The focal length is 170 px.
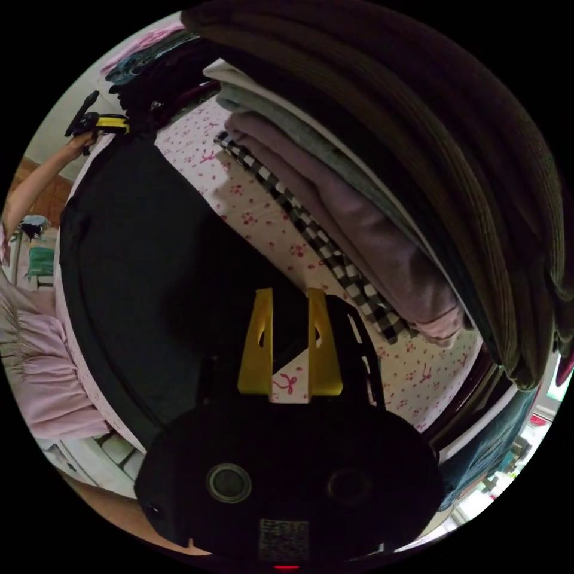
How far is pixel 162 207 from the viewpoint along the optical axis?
181mm

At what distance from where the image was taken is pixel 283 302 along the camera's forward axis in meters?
0.177

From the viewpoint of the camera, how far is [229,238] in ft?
0.587

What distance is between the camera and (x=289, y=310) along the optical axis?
0.175 meters

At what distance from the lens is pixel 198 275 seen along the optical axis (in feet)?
0.581
